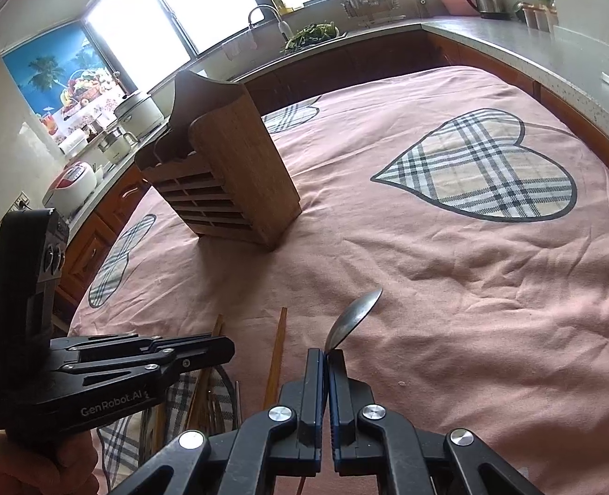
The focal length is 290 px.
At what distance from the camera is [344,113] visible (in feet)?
1.45

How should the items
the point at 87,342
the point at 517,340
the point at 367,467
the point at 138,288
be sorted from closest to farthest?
the point at 367,467
the point at 517,340
the point at 87,342
the point at 138,288

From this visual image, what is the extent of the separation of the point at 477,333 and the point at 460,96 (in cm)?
37.3

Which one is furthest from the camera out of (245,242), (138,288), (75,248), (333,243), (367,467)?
(75,248)

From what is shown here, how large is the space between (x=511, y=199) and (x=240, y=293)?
24.5cm

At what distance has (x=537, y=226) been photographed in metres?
0.16

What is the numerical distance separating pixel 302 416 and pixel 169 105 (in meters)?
2.44

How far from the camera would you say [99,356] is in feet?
0.48

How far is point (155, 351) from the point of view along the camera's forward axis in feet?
0.51

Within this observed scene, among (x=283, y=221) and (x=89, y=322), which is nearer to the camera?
(x=283, y=221)

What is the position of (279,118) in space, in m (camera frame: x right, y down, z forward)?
(-0.055, -0.270, 0.558)

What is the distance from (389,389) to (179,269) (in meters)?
0.27

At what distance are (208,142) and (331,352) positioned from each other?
0.18 metres

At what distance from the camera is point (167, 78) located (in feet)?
6.02

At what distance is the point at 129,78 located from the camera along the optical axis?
184.8 cm

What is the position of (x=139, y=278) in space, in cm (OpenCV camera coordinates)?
(-23.4, 3.7, 35.7)

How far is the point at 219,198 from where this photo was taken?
244mm

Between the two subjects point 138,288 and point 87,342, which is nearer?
point 87,342

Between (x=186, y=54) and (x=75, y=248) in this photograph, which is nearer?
(x=75, y=248)

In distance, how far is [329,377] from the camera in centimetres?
9.7

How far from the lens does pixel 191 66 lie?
5.459 ft

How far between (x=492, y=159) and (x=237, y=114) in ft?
0.77

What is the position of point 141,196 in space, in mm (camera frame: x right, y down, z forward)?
(-819, -277, 1268)
